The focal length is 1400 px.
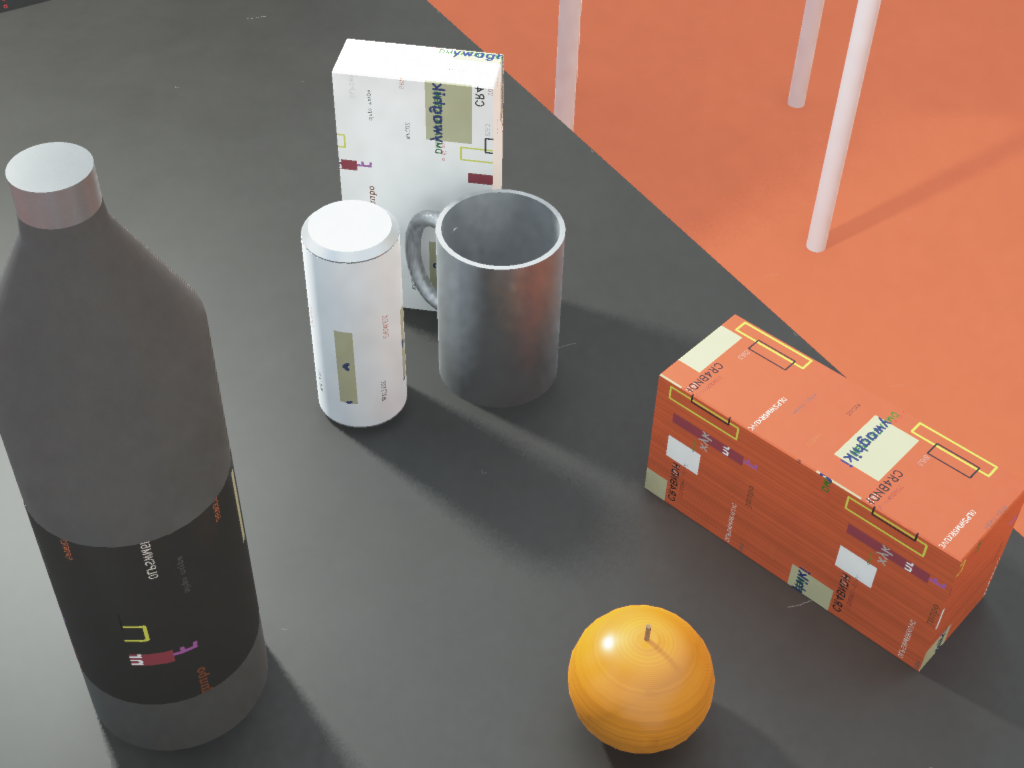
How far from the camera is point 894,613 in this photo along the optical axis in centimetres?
70.4

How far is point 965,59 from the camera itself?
243.5 cm

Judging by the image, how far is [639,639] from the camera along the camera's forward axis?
64.8cm

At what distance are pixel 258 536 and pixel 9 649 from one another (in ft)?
0.459

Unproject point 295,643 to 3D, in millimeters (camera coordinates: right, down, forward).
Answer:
(-112, 134, 720)

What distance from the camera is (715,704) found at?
0.699 m

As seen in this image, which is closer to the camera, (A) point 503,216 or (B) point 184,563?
(B) point 184,563

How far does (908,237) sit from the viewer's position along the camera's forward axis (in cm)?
207.4

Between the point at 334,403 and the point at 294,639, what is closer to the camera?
the point at 294,639

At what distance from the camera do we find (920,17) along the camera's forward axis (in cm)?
253.6

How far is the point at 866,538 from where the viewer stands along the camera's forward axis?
690mm

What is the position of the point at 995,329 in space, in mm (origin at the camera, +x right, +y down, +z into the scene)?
(668, -75, 1931)

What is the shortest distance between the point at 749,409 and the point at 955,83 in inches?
72.92

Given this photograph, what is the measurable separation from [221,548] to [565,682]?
0.656 ft

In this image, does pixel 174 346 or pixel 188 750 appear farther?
pixel 188 750

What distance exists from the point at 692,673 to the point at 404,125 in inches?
14.10

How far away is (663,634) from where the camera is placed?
2.138ft
